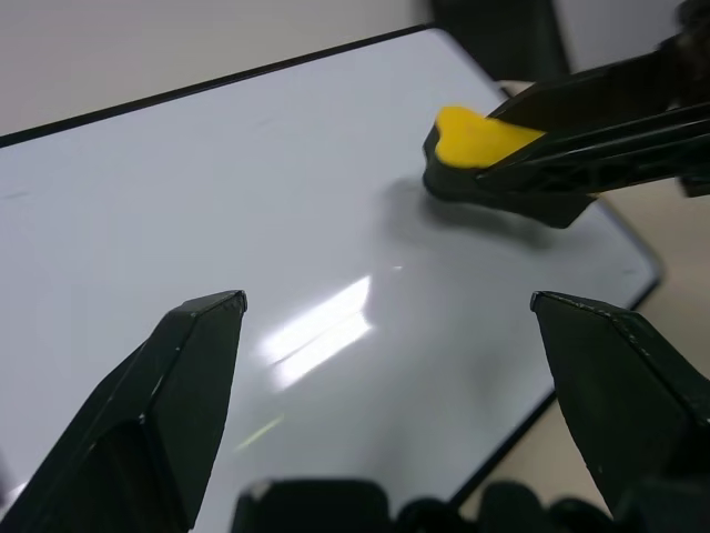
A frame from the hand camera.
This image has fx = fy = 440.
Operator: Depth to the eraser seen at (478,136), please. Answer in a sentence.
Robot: I'd estimate 16.6 centimeters.
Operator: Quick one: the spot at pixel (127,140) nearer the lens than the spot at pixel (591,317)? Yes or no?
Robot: no
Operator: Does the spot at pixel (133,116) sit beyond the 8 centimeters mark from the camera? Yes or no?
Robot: yes
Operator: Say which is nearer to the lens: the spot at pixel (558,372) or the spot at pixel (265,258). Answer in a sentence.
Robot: It looks like the spot at pixel (558,372) is nearer.
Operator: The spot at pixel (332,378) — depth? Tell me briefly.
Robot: Looks like 15.7 centimeters.
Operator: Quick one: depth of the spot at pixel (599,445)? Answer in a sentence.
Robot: Its depth is about 7.7 centimeters.
